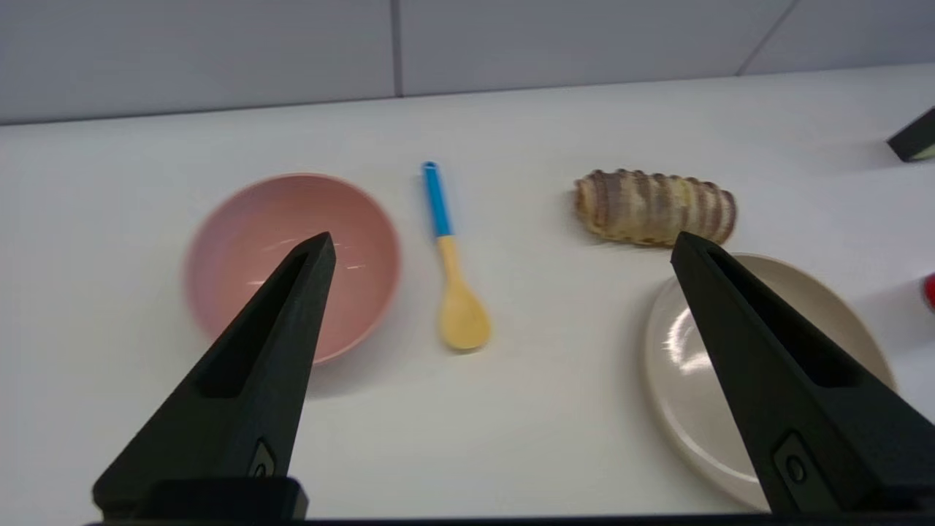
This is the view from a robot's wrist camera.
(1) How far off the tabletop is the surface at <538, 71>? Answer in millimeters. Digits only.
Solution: 28
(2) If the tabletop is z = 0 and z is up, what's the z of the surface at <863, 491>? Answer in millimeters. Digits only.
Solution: 320
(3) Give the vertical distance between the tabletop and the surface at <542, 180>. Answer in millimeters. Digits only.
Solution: 0
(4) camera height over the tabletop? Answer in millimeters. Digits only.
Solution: 385
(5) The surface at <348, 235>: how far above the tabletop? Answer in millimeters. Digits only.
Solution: 26
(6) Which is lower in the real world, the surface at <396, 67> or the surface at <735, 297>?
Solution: surface at <396, 67>
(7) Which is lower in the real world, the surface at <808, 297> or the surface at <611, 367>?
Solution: surface at <611, 367>
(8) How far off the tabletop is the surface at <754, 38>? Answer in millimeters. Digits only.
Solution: 57
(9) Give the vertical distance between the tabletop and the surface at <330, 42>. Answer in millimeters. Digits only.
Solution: 77
